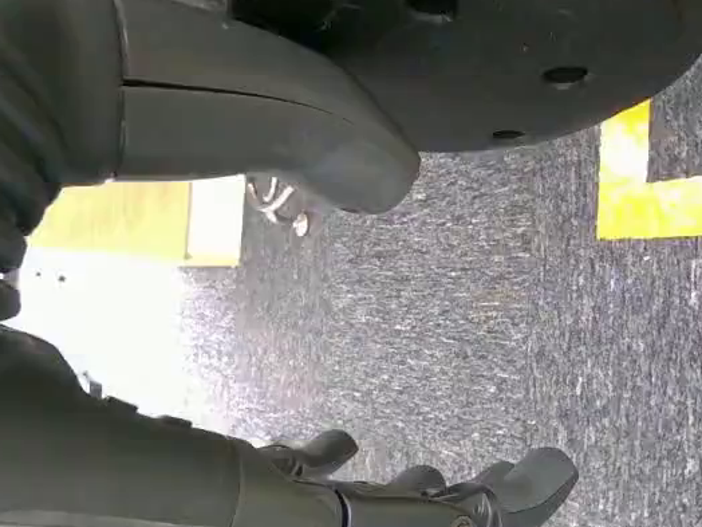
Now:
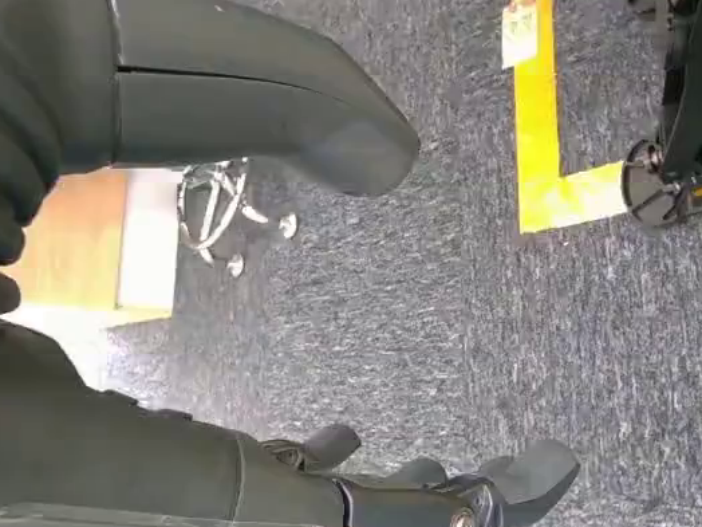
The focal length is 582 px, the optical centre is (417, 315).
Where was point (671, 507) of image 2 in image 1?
out of view
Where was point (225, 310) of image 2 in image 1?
[289, 269]
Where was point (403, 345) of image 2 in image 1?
[465, 336]
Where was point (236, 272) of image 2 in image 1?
[300, 232]
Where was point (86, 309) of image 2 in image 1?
[156, 255]
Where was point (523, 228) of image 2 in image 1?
[600, 233]
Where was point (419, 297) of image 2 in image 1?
[484, 289]
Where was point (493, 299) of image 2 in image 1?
[562, 305]
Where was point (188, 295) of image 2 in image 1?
[254, 248]
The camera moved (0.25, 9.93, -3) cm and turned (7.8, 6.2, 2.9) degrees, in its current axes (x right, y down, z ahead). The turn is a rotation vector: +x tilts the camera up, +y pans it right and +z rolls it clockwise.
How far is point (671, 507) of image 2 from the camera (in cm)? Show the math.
Match in image 1: out of view, so can't triangulate
Estimated depth: about 57.6 cm
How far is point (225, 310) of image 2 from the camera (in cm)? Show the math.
Match in image 1: (289, 269)
Lens distortion: small
With the camera's turn undone = (289, 269) rotated by (-7.8, -6.2, -2.9) degrees = (221, 357)
Disparity in y = 357 - 310 = 47 px
Pixels from centre = 357 - 315 = 42 px
Depth = (focal length * move down - pixels from centre * move ahead) / disparity = (582 * 9.93 - 42 * (-3)) / 47 = (5779.26 - (-126)) / 47 = 5905.26 / 47 = 125.6 cm
